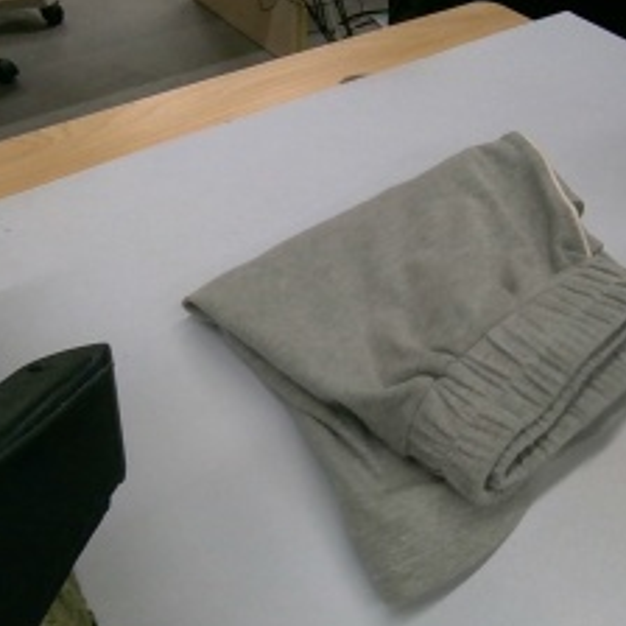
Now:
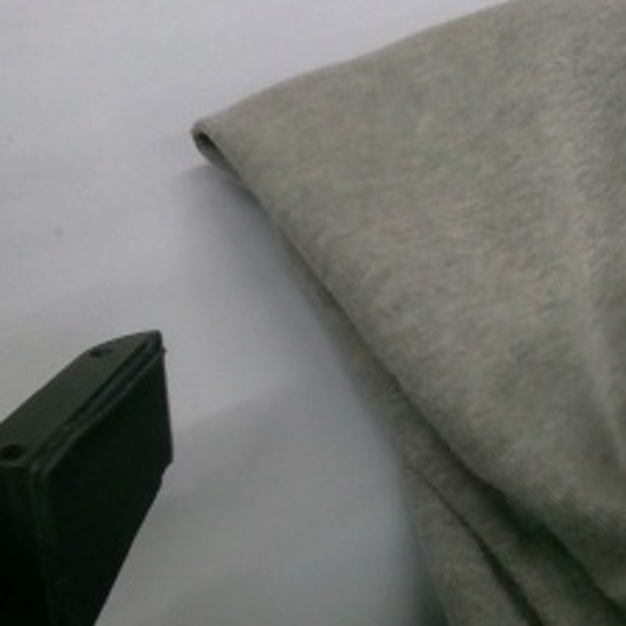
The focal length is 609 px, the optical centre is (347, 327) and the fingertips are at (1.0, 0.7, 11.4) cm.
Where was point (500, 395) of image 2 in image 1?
[323, 367]
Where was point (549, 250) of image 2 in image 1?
[341, 321]
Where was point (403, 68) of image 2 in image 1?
[271, 262]
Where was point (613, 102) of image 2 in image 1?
[362, 261]
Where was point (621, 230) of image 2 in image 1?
[373, 310]
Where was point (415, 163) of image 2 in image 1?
[281, 298]
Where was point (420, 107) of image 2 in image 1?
[280, 276]
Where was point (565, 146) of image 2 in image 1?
[344, 282]
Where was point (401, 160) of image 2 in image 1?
[275, 298]
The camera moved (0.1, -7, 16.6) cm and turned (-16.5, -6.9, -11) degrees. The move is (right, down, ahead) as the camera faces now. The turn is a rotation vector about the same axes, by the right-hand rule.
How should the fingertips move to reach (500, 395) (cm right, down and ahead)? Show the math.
Match in image 1: (323, 367)
Lens distortion: small
Corrected for the turn = (323, 367) rotated by (16.5, 6.9, 11) degrees = (407, 192)
Disparity in y = 192 - 395 = -203 px
Pixels from centre = 192 - 327 = -135 px
Depth = (focal length * move down - pixels from centre * move ahead) / disparity = (609 * (-7) - (-135) * 16.6) / (-203) = (-4263 - (-2241)) / (-203) = -2022 / (-203) = 10.0 cm
Right of the camera = (x - centre x) * depth / focal length = (500 - 347) * 10.0 / 609 = 2.5 cm
Down from the camera = (y - centre y) * depth / focal length = (395 - 327) * 10.0 / 609 = 1.1 cm
From the fingertips = (right, down, depth) - fingertips = (2.5, 1.1, 10.0) - (1.0, 0.7, 11.4) = (1.5, 0.4, -1.4) cm
Between the fingers? yes
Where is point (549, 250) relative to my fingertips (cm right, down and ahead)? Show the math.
Match in image 1: (341, 321)
Lens distortion: small
Corrected for the turn = (341, 321) rotated by (16.5, 6.9, 11) degrees = (435, 147)
Disparity in x = 435 - 549 = -114 px
Pixels from centre = 435 - 347 = 88 px
Depth = (focal length * move right - pixels from centre * move ahead) / disparity = (609 * 0.1 - 88 * 16.6) / (-114) = (60.9 - 1460.8) / (-114) = -1399.9 / (-114) = 12.3 cm
Right of the camera = (x - centre x) * depth / focal length = (549 - 347) * 12.3 / 609 = 4.1 cm
Down from the camera = (y - centre y) * depth / focal length = (250 - 327) * 12.3 / 609 = -1.6 cm
From the fingertips = (right, down, depth) - fingertips = (4.1, -1.6, 12.3) - (1.0, 0.7, 11.4) = (3.1, -2.3, 0.9) cm
Between the fingers? no
